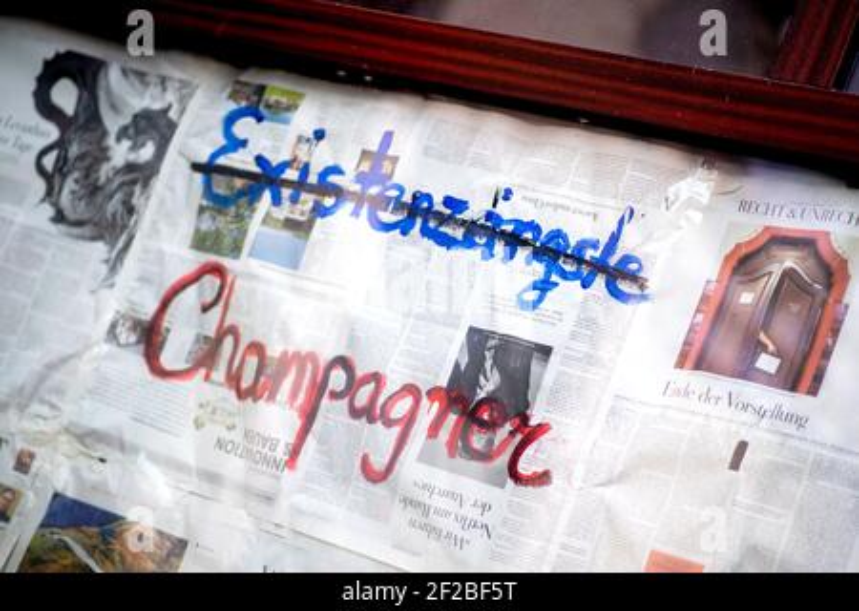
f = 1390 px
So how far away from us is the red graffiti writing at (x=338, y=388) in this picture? about 1192 millimetres
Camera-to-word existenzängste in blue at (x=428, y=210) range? about 1203 millimetres
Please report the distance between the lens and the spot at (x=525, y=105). about 1190 millimetres
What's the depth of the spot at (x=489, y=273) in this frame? about 1179 millimetres
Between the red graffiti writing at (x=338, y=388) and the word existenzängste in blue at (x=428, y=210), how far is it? about 171 millimetres
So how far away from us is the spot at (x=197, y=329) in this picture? about 1244 millimetres
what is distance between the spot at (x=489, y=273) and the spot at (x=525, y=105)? about 148 millimetres
